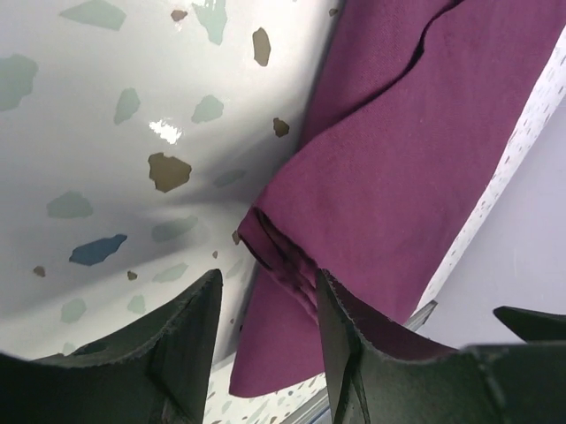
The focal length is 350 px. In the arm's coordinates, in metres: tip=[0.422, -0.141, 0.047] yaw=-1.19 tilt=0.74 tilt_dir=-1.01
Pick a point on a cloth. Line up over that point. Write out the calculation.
Cloth: at (331, 202)
Where the gripper would land: (222, 228)
Offset right in the picture ~ 0.053 m
Offset up in the picture ~ 0.001 m
Picture right, in the arm's axes = (cos(yaw), sin(yaw)) = (cos(-1.19), sin(-1.19)) = (0.372, -0.928)
Picture up, in the arm's axes = (-sin(yaw), cos(yaw)) = (0.928, 0.372)
Move = offset right * picture right + offset up * picture up = 0.053 * (0.372, -0.928) + 0.001 * (0.928, 0.372) = (0.021, -0.049) m
Goal = tip + move = (0.422, -0.141) + (0.021, -0.049) = (0.443, -0.190) m
Length of the move = sqrt(0.021**2 + (-0.049)**2) = 0.053 m
Already lined up (within 0.02 m)? 0.053 >= 0.02, so no
